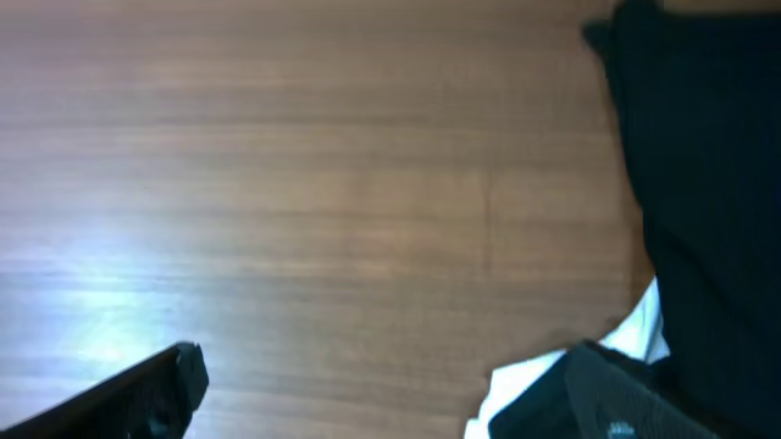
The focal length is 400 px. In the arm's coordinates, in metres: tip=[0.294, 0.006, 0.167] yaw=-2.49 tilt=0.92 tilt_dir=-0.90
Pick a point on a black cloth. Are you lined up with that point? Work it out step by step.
Black cloth: pixel (692, 66)
Where the gripper would land, going straight down: (394, 405)
Offset right in the image ≈ 0.283 m
Offset up in the image ≈ 0.292 m
Image right, in the arm's axes = (cos(yaw), sin(yaw)) = (cos(-2.49), sin(-2.49)) = (-0.795, -0.606)
Image up, in the arm's axes = (-sin(yaw), cos(yaw)) = (0.606, -0.795)
Move = offset right * image right + offset up * image up = 0.283 * (-0.795, -0.606) + 0.292 * (0.606, -0.795) = (-0.048, -0.404) m
Goal = tip + move = (0.294, 0.006) + (-0.048, -0.404) = (0.246, -0.398) m
Distance to move = sqrt((-0.048)^2 + (-0.404)^2) = 0.407 m
Lined up (within 0.02 m)? 0.407 >= 0.02, so no
